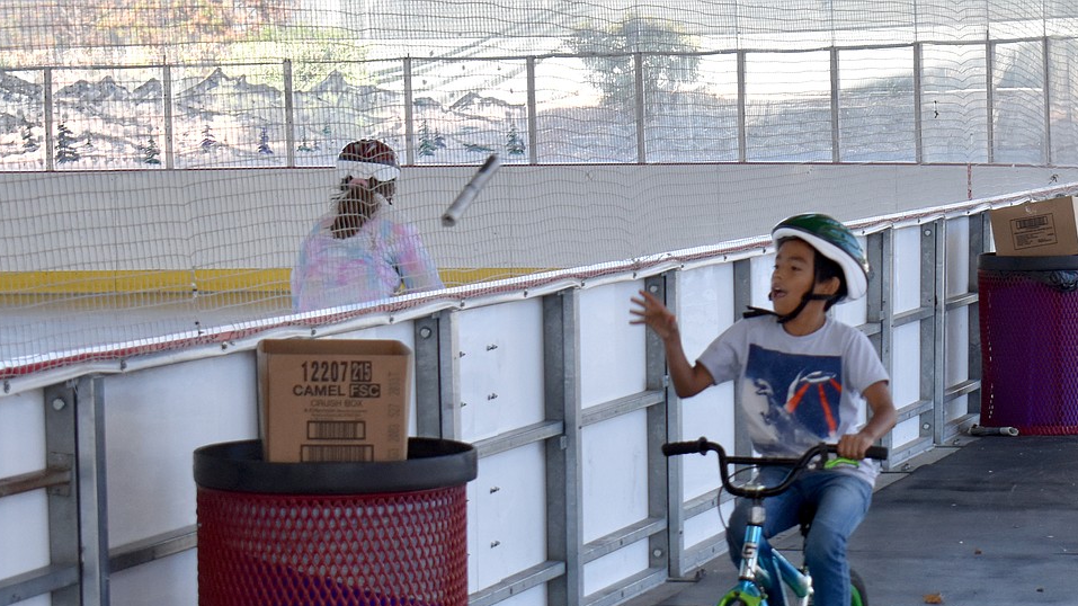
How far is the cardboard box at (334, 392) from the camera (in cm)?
826.3
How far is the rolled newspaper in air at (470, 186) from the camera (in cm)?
1171.5
